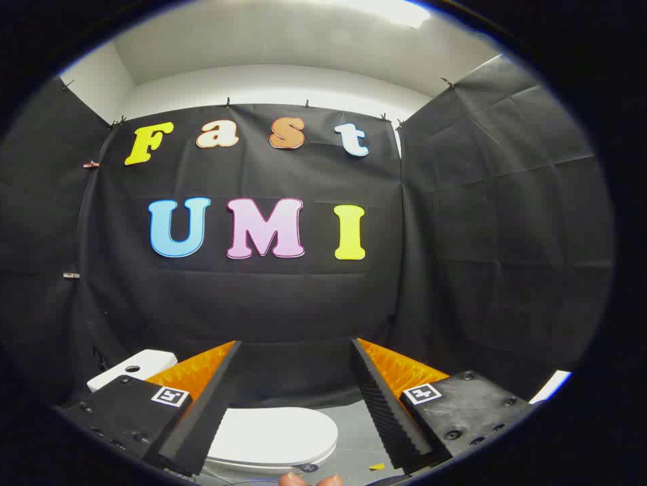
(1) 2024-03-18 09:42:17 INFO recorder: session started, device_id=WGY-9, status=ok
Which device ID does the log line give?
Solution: WGY-9
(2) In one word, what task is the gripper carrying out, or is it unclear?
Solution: Unclear
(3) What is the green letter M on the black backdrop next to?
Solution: The M is pinkish-purple, not green.
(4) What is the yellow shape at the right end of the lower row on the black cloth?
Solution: It is a capital letter I.
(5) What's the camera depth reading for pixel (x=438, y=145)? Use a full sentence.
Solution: From the look of it, pixel (x=438, y=145) is 36.9 in from the camera.
